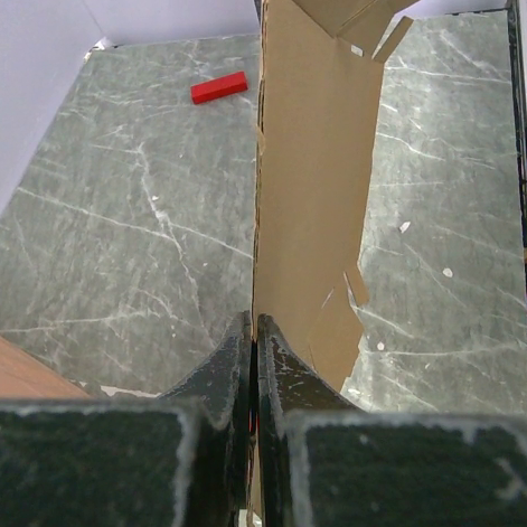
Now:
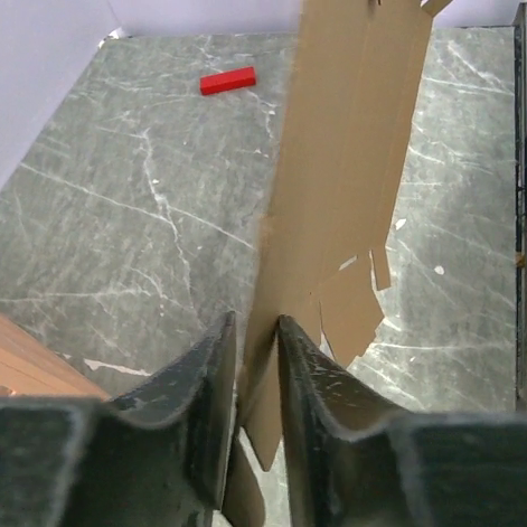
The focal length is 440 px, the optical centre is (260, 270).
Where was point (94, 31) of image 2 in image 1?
[79, 44]
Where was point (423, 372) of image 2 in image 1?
[439, 378]
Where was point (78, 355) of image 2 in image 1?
[94, 382]
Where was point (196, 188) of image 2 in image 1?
[196, 202]
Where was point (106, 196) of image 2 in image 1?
[107, 216]
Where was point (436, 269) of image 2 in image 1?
[445, 271]
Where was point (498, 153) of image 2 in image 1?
[499, 147]
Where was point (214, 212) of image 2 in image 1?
[216, 226]
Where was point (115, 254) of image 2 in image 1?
[122, 276]
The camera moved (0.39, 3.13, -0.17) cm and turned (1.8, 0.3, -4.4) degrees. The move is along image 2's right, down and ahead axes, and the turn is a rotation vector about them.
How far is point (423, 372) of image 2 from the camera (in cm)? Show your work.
In image 1: (439, 378)
Lens distortion: small
Corrected for the turn = (439, 378) rotated by (-1.8, -0.3, 4.4) degrees = (428, 406)
Shift in y = 406 - 372 = 34 px
Pixels from centre = 406 - 270 = 136 px
Depth = (focal length * move down - pixels from centre * move ahead) / shift = (440 * 3.13 - 136 * (-0.17)) / 34 = (1377.2 - (-23.12)) / 34 = 1400.32 / 34 = 41.2 cm
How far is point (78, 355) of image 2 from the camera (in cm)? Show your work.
In image 1: (94, 382)
Lens distortion: small
Corrected for the turn = (94, 382) rotated by (-1.8, -0.3, 4.4) degrees = (81, 384)
Shift in y = 384 - 355 = 29 px
Pixels from centre = 384 - 270 = 114 px
Depth = (focal length * move down - pixels from centre * move ahead) / shift = (440 * 3.13 - 114 * (-0.17)) / 29 = (1377.2 - (-19.38)) / 29 = 1396.58 / 29 = 48.2 cm
